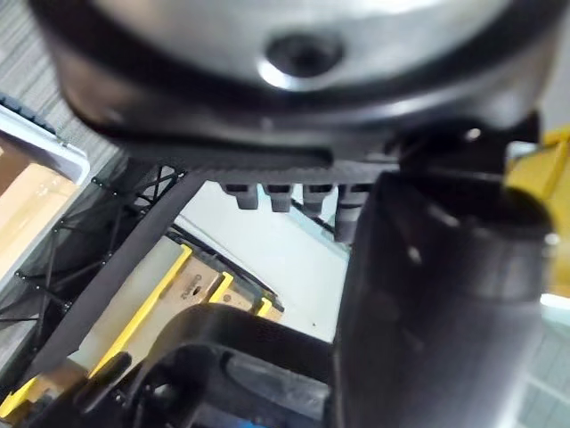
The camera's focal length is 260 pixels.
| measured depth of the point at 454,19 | 3.9 cm. |
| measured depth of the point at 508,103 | 4.6 cm. |
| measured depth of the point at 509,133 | 5.0 cm. |
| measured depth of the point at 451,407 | 4.8 cm. |
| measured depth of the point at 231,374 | 17.0 cm. |
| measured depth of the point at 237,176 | 7.7 cm. |
